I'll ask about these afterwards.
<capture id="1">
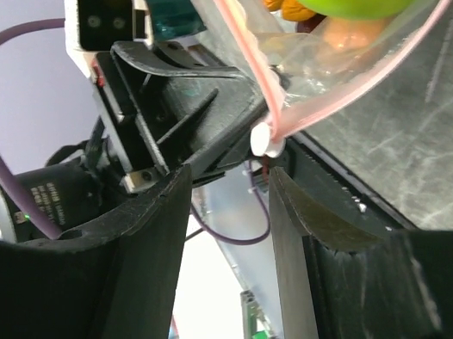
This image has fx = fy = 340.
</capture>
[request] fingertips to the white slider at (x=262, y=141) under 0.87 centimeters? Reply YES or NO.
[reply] NO.
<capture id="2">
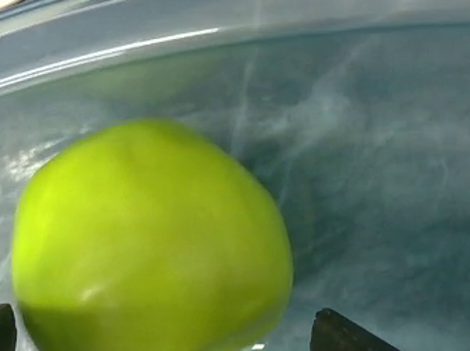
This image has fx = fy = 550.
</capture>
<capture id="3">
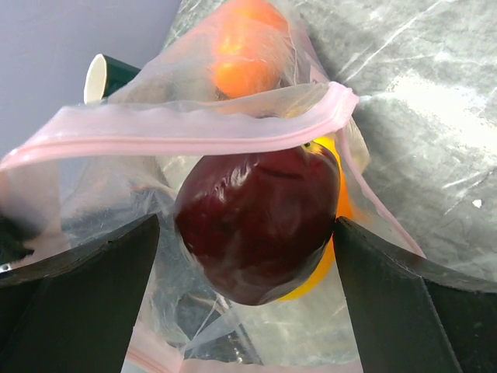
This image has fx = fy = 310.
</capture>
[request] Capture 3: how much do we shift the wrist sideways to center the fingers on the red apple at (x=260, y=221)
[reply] 0.8 centimeters right.
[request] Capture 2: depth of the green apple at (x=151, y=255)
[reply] Approximately 12.8 centimeters.
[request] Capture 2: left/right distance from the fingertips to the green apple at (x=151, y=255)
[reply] 0.1 centimeters left.
